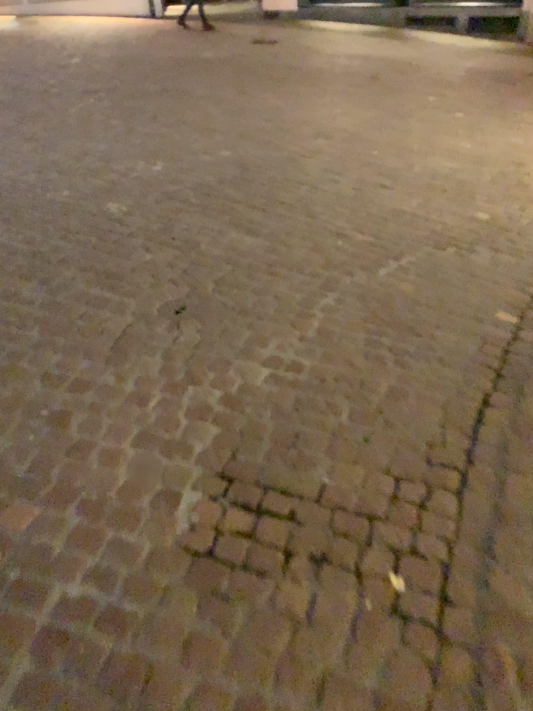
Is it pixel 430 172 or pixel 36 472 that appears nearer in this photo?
pixel 36 472

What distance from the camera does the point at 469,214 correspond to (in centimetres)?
373

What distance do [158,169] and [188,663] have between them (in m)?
3.70

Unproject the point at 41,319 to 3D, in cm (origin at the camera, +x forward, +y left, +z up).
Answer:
(246, 95, 12)

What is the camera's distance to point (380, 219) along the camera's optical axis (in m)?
3.58

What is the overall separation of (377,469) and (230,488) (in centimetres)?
45

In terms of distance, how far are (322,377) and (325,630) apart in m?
1.00

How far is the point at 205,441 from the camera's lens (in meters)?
1.84

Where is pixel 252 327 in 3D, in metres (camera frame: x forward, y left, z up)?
(2.43, 0.05, 0.08)

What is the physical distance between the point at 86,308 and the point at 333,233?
1.52m

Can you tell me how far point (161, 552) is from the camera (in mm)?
1478

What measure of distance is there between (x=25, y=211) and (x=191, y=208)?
3.33 feet

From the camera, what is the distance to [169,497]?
164cm

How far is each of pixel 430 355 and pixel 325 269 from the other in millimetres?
852

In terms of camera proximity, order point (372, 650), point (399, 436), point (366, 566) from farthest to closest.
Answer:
point (399, 436) > point (366, 566) > point (372, 650)

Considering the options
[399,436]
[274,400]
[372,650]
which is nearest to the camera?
[372,650]

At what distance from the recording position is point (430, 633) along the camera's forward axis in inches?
51.4

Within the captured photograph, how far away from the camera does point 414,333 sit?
7.99 ft

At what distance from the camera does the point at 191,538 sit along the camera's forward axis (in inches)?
59.8

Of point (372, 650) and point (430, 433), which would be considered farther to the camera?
point (430, 433)

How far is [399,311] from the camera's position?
2.59m

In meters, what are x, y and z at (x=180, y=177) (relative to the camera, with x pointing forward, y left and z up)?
(4.14, 0.60, 1.21)

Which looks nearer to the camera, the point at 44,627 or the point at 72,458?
the point at 44,627
